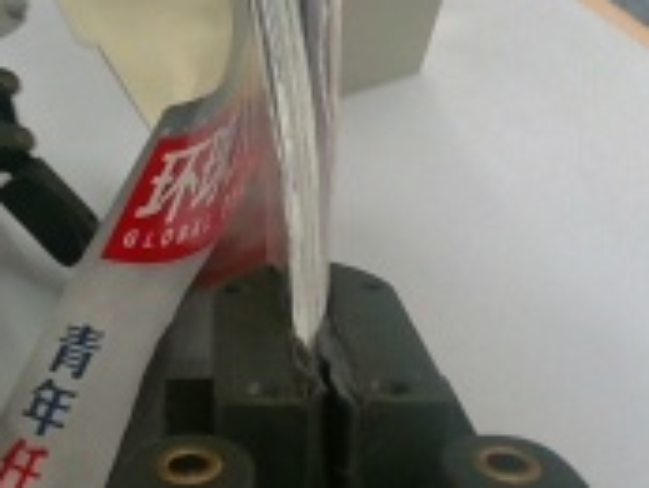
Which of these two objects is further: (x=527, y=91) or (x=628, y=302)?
(x=527, y=91)

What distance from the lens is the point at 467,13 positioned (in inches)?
17.63

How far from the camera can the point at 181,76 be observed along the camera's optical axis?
38.9 centimetres

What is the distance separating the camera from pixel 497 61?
0.426 metres

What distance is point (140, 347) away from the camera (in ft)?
0.725

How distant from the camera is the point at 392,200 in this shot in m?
0.360

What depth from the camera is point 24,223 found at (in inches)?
11.32

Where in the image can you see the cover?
[76,399]

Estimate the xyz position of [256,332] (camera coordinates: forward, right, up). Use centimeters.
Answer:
(9.3, -0.8, -1.0)

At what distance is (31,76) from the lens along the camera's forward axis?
37.8 cm

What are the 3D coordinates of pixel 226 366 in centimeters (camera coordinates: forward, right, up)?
(8.5, -1.0, -1.3)

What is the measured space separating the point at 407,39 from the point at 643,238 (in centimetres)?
13.7

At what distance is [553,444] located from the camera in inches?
11.76

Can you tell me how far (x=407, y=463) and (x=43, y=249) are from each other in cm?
27.1

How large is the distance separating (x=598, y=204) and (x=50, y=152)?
0.241 meters

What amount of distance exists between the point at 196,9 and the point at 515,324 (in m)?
0.227

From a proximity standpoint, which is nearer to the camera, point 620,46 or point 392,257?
point 392,257

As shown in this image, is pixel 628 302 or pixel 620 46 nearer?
pixel 628 302
